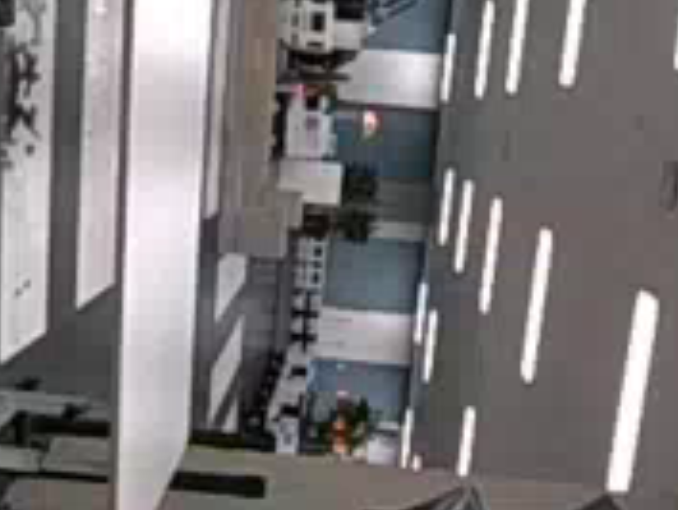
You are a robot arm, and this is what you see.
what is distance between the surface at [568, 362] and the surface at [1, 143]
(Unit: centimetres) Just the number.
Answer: 432.2
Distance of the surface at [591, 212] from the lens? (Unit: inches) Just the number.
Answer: 220.8
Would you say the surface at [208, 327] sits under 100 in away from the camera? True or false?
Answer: false
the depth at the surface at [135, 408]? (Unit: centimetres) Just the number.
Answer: 139.7
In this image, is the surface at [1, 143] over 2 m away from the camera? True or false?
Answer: true
